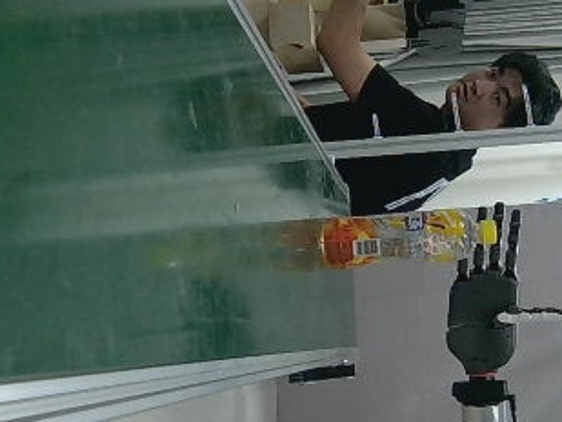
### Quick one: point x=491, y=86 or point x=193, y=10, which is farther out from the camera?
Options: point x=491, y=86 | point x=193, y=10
point x=491, y=86

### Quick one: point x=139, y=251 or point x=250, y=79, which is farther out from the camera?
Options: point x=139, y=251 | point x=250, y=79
point x=250, y=79

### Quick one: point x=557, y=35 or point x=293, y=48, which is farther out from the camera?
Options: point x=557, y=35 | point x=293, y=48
point x=557, y=35

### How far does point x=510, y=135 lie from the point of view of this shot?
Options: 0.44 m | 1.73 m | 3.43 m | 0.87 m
1.73 m

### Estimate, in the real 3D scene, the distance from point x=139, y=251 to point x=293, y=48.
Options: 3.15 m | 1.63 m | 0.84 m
1.63 m

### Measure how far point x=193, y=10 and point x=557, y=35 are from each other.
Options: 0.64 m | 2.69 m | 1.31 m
2.69 m

